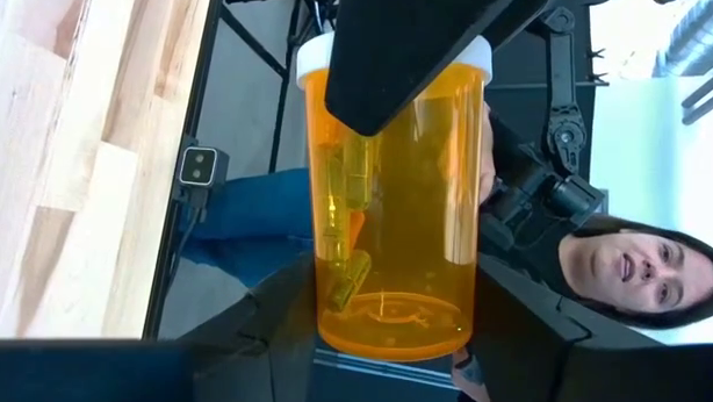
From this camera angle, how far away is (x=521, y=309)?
70 mm

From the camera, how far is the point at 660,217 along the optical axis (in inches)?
109.03

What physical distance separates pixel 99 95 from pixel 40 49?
0.185ft

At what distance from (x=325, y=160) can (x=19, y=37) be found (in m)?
0.350

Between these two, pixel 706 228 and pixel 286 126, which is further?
pixel 706 228

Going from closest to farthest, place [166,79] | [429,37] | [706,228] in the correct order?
[429,37]
[166,79]
[706,228]

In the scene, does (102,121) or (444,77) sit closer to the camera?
(444,77)

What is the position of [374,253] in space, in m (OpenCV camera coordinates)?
(0.004, 0.012, 0.084)

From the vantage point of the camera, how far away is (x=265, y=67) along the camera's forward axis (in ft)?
6.691

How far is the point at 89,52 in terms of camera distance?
0.346 m

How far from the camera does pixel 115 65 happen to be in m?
0.371

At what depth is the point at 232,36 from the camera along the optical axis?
1773 millimetres

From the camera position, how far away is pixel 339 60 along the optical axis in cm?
7.6

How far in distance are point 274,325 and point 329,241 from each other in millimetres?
28

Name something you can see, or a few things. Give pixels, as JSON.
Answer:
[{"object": "person", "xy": [639, 268]}]

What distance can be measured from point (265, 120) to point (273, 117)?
0.098 meters

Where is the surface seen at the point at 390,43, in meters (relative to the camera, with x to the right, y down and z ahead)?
(0.006, -0.029, 0.069)

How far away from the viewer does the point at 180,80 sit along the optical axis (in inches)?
17.73
